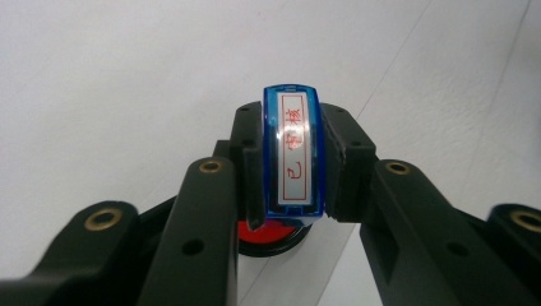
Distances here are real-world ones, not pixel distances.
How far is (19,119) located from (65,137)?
0.03m

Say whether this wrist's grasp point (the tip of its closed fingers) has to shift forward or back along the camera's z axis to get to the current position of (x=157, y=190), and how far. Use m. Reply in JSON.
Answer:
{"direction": "forward", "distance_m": 0.057}

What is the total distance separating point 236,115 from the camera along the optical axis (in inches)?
4.15

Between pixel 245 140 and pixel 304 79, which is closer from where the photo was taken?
pixel 245 140

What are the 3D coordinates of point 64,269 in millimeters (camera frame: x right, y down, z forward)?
(-36, 20, 48)

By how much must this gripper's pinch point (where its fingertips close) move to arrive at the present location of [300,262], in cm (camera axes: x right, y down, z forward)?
(1.3, 6.8, 5.4)

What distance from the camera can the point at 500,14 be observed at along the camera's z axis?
29.4 centimetres

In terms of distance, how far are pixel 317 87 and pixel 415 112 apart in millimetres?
82

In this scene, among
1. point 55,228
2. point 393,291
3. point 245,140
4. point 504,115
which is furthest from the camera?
point 504,115

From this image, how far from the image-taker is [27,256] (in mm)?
141

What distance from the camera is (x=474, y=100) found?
0.780 ft

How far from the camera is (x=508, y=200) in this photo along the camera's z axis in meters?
0.20

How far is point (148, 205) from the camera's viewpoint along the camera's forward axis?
16.1cm

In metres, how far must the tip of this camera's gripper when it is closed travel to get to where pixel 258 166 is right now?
0.02

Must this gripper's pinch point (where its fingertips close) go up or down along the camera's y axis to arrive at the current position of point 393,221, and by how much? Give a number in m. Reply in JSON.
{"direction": "down", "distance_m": 0.021}

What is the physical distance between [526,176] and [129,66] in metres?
0.31

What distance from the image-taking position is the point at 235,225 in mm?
66

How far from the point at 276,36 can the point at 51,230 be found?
202 millimetres

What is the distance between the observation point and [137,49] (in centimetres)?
20.3

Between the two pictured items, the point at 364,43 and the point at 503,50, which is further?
the point at 503,50

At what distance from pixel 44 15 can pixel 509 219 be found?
0.29 meters

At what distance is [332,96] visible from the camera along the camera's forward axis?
0.702ft

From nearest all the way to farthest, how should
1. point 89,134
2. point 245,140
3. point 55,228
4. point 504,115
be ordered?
point 245,140 → point 55,228 → point 89,134 → point 504,115

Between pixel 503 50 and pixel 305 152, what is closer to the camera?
pixel 305 152

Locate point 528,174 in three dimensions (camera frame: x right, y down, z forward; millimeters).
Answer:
(202, 16, 215)

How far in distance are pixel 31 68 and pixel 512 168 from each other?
0.36 metres

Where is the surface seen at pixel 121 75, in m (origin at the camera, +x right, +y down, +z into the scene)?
(-0.104, -0.054, 0.192)
